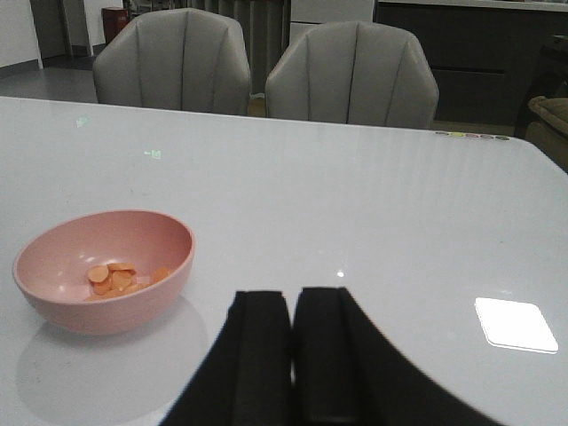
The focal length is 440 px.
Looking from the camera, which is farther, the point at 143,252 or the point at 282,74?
the point at 282,74

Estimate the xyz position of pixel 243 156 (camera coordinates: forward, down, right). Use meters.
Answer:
(0.704, -0.074, -0.061)

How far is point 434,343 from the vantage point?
1.151ft

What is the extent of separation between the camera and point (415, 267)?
444mm

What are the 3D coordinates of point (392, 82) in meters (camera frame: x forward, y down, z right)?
(1.222, -0.336, 0.310)

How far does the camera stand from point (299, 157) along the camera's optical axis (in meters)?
0.709

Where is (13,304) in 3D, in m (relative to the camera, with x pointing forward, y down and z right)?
(0.371, 0.086, -0.225)

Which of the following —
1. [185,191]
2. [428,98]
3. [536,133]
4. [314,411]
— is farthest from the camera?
[536,133]

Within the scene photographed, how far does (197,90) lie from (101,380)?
46.01 inches

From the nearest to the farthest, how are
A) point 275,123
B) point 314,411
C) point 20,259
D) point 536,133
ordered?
point 314,411 < point 20,259 < point 275,123 < point 536,133

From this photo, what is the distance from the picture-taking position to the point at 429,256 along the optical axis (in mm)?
462

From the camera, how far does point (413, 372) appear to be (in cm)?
8.0

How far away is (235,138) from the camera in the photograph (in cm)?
78.3

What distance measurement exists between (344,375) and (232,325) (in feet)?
0.094

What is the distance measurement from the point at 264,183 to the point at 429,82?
72.7cm

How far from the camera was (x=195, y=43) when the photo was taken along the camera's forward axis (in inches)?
52.91

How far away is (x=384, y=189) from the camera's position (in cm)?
60.8

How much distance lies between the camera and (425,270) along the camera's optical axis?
44.0 cm

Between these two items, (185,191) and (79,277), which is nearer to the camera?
(79,277)

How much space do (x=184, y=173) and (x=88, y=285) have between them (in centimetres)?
28.3

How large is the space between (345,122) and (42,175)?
0.893 m

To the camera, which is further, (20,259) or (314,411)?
(20,259)

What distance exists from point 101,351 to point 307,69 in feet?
3.512
